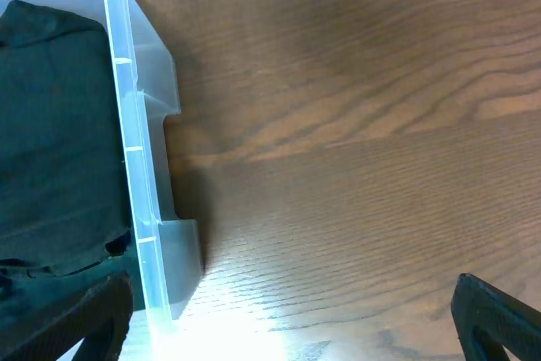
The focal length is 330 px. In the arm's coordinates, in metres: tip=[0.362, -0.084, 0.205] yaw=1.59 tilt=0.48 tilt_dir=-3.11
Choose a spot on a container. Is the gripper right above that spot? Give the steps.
Container: at (141, 116)
Going straight down, the gripper lands at: (294, 228)
Offset right in the image ≈ -0.090 m
Offset up in the image ≈ 0.077 m
Image right, in the arm's axes = (cos(yaw), sin(yaw)) = (cos(1.59), sin(1.59)) = (-0.019, 1.000)
Image up, in the arm's axes = (-sin(yaw), cos(yaw)) = (-1.000, -0.019)
Move = offset right × image right + offset up × image up = -0.090 × (-0.019, 1.000) + 0.077 × (-1.000, -0.019) = (-0.075, -0.091) m
New position = tip + move = (0.362, -0.084) + (-0.075, -0.091) = (0.287, -0.175) m
Length of the move = √((-0.075)² + (-0.091)²) = 0.118 m
Lined up (within 0.02 m)? 0.118 ≥ 0.02, so no
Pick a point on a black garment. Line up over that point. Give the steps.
Black garment: at (52, 204)
Going straight down, the gripper lands at: (294, 228)
Offset right in the image ≈ -0.178 m
Offset up in the image ≈ 0.024 m
Image right, in the arm's axes = (cos(yaw), sin(yaw)) = (cos(1.59), sin(1.59)) = (-0.019, 1.000)
Image up, in the arm's axes = (-sin(yaw), cos(yaw)) = (-1.000, -0.019)
Move = offset right × image right + offset up × image up = -0.178 × (-0.019, 1.000) + 0.024 × (-1.000, -0.019) = (-0.021, -0.178) m
New position = tip + move = (0.362, -0.084) + (-0.021, -0.178) = (0.341, -0.262) m
Length of the move = √((-0.021)² + (-0.178)²) = 0.179 m
Lined up already (within 0.02 m)? 0.179 ≥ 0.02, so no
